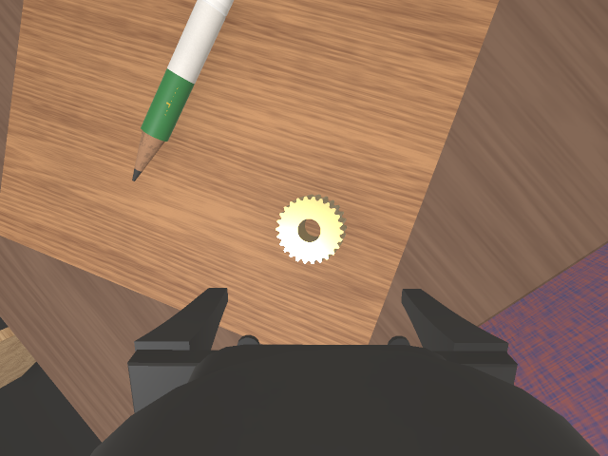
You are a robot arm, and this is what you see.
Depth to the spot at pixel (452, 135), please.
About 20.1 cm.
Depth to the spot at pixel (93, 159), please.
About 25.2 cm.
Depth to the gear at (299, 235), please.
About 21.0 cm.
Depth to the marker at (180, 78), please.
About 21.3 cm.
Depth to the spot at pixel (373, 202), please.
About 21.5 cm.
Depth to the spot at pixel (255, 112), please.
About 22.2 cm.
